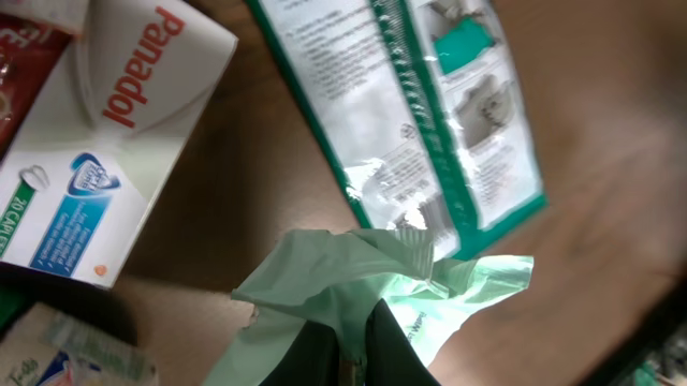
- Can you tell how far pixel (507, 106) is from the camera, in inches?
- Somewhere near 8.7 in.
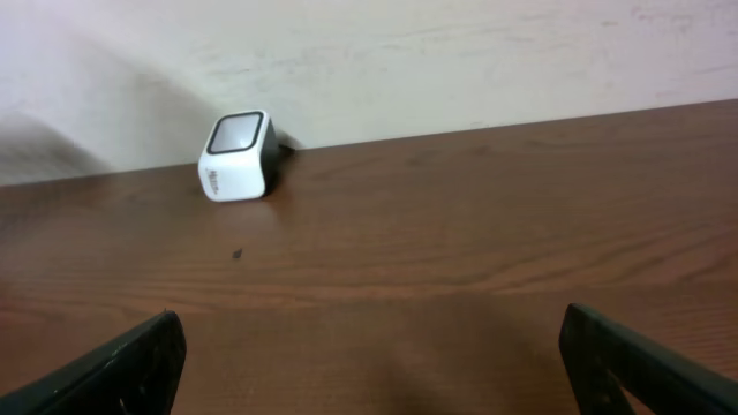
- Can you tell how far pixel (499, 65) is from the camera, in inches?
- Somewhere near 21.2 in.
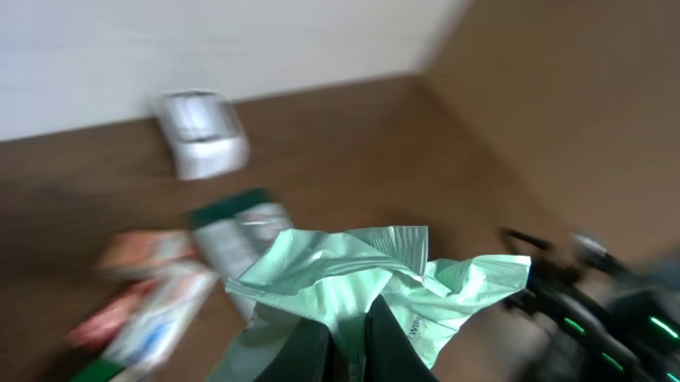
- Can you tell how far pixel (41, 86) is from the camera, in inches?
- Somewhere near 17.5 in.
